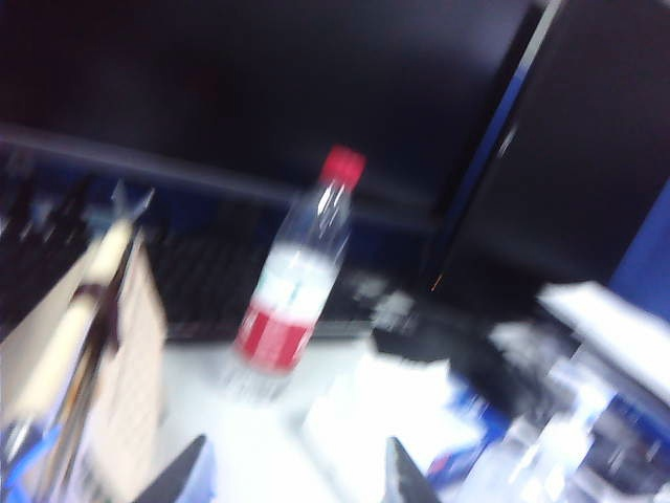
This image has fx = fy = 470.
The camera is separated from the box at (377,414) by 0.388 m.
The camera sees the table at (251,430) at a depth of 0.405 m.
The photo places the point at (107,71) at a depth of 0.399 m.
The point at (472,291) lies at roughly 0.797 m from the camera.
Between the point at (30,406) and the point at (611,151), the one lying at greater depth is the point at (611,151).
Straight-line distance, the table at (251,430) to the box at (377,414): 0.108 m.
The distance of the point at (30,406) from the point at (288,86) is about 0.413 m.
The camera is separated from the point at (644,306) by 0.840 m.
